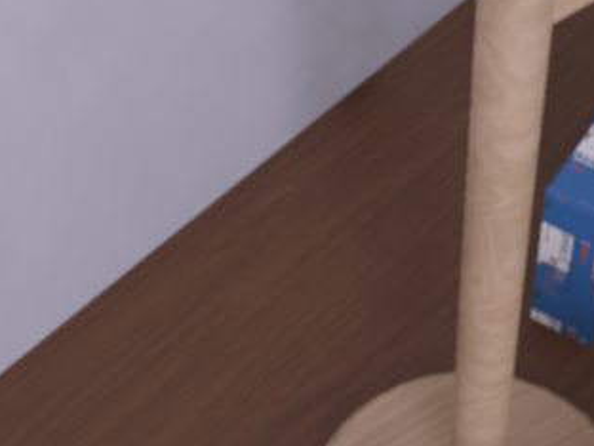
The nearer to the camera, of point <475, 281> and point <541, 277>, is point <475, 281>.
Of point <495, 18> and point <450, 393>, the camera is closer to point <495, 18>.
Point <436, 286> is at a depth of 718 mm.
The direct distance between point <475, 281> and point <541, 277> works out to 178 mm.
